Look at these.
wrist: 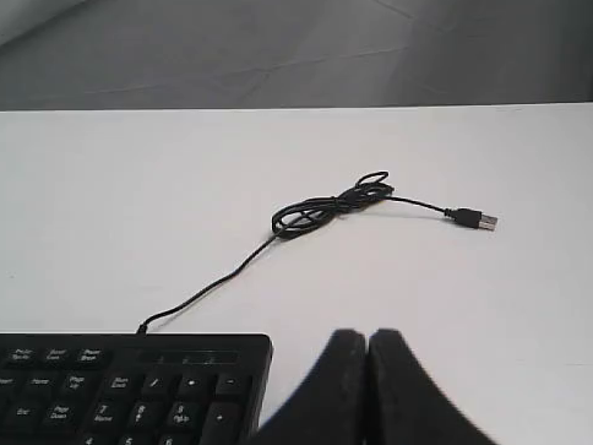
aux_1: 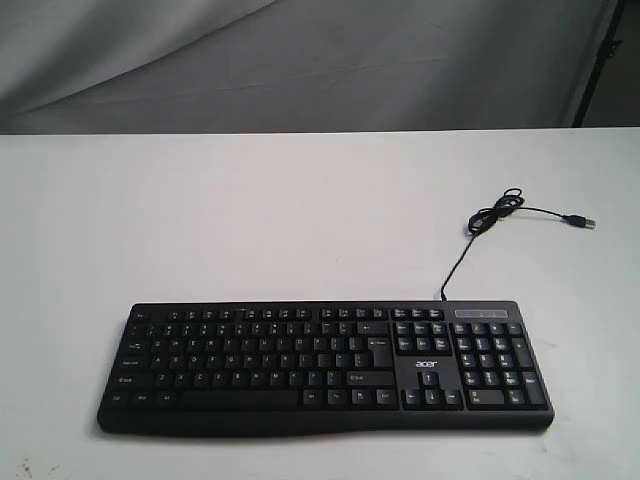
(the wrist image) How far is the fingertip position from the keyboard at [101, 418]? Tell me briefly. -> From the end effector fingertips to the keyboard at [101, 418] it is 227 mm.
